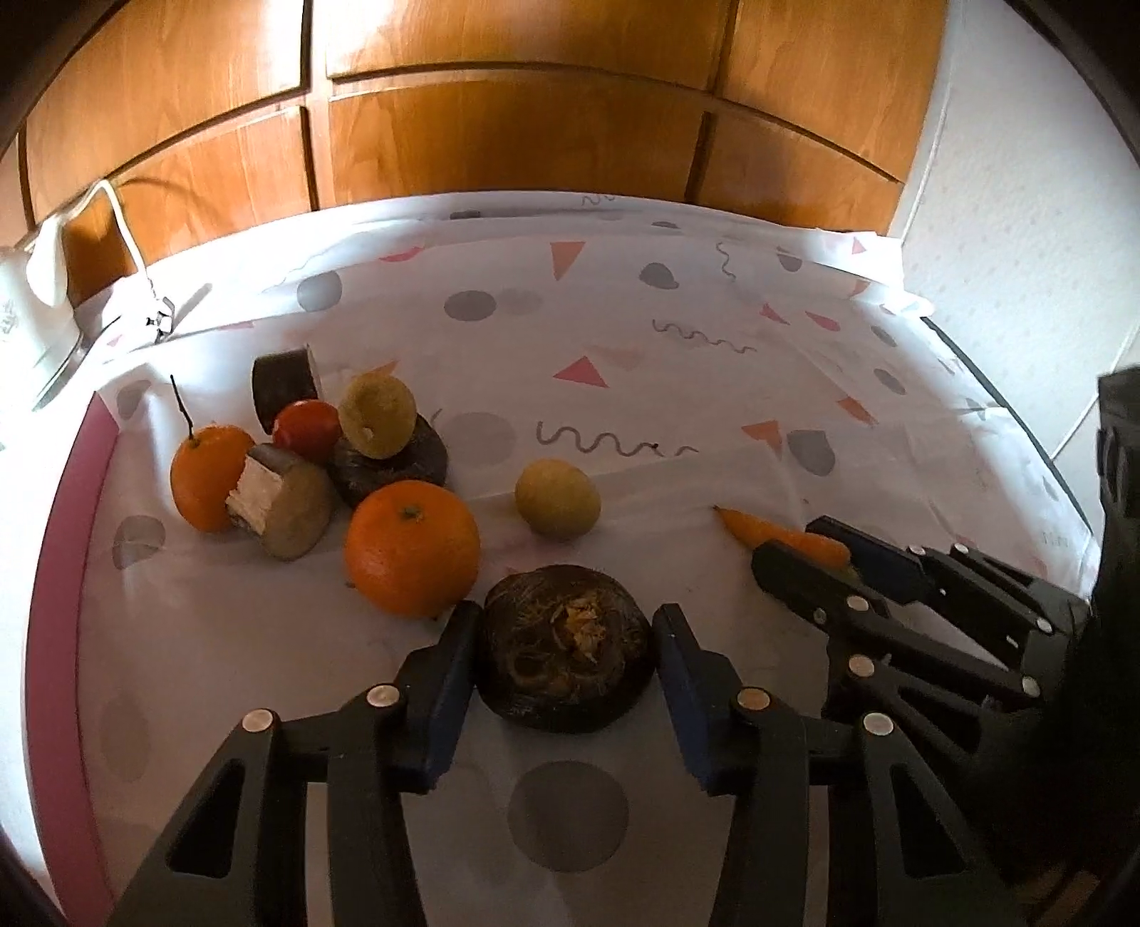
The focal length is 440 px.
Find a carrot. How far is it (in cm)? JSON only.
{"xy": [749, 529], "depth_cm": 15.3}
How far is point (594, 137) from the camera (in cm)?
31.9
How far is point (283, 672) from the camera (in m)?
0.103
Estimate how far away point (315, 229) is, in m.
0.291
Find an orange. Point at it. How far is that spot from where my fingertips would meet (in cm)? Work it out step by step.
Where the fingertips would meet: at (565, 612), depth ≈ 13.1 cm
Orange: at (413, 535), depth ≈ 10.6 cm
Ahead = object depth − fingertip depth = 10.6 − 13.1 = -2.5 cm
Right of the fingertips ≈ -3.8 cm
Down from the fingertips ≈ -2.5 cm
Distance = √(ahead² + right² + down²) = √((-2.5)² + (-3.8)² + (-2.5)²) = 5.2 cm
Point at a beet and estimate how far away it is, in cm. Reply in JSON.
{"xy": [563, 654], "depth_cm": 9.9}
